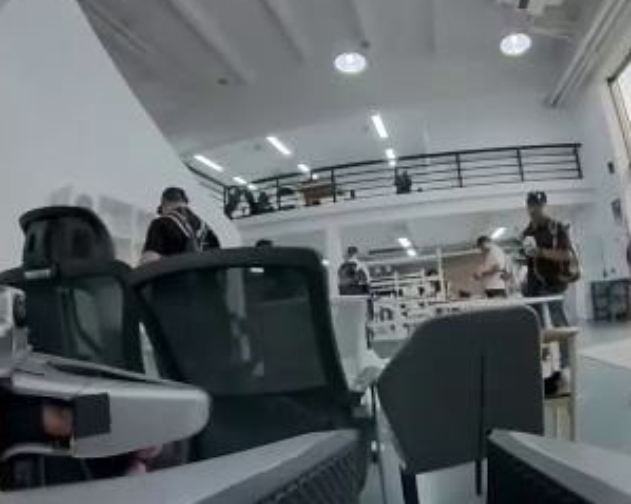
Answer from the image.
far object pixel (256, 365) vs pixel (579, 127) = pixel (579, 127)
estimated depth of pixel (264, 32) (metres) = 4.64
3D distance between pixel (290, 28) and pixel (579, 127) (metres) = 5.00
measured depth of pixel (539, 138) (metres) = 4.41
